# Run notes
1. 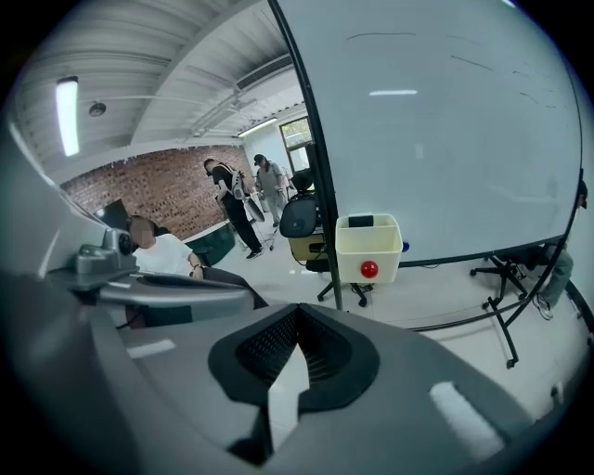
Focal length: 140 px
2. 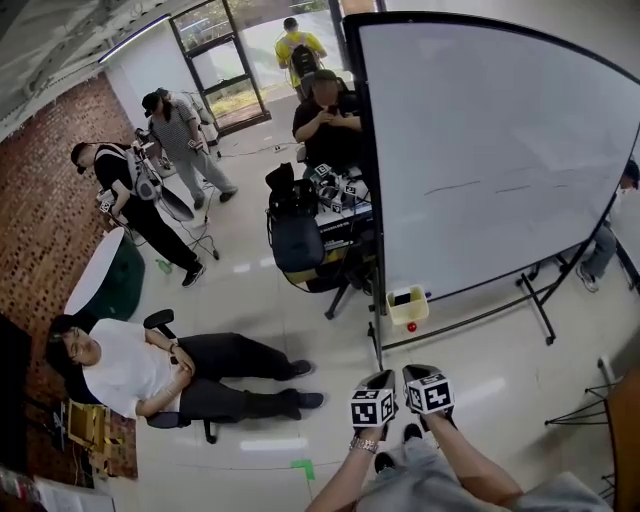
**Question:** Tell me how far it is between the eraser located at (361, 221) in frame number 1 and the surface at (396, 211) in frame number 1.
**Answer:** 0.084 metres

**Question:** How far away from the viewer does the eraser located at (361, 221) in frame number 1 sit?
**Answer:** 0.277 metres

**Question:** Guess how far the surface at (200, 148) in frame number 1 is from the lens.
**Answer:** 2.760 metres

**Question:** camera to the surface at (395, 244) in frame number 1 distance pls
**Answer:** 0.234 metres

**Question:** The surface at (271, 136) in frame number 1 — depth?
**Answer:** 3.491 metres

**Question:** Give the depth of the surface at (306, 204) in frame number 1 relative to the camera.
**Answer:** 0.859 metres

